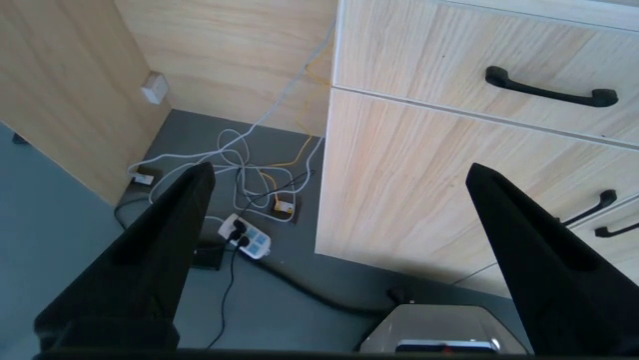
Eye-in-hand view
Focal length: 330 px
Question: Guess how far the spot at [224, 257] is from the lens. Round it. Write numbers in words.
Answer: ninety-two centimetres

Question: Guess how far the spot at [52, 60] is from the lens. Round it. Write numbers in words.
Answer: seventy-two centimetres

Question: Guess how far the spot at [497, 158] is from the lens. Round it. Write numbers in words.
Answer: forty-two centimetres

